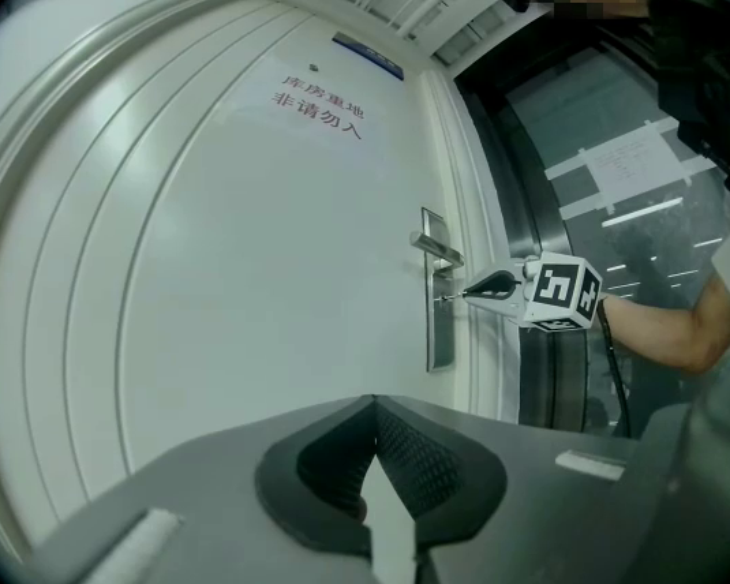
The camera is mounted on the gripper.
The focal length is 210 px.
The camera depth at the spot at pixel <269, 118> is 274 mm.
Measured in 3D, the distance from the spot at pixel <536, 359> to the spot at pixel <351, 137> is 727 mm.
From the viewpoint of this photo, the spot at pixel <217, 197> is 224 mm away.
Given the spot at pixel <351, 137> and the spot at pixel <536, 359>, the farther one from the lens is the spot at pixel <536, 359>.
The range from the camera to the spot at pixel <309, 280> is 270 mm.
From the camera's viewpoint, the closer of the spot at pixel <360, 153> and the spot at pixel <195, 244> is the spot at pixel <195, 244>.
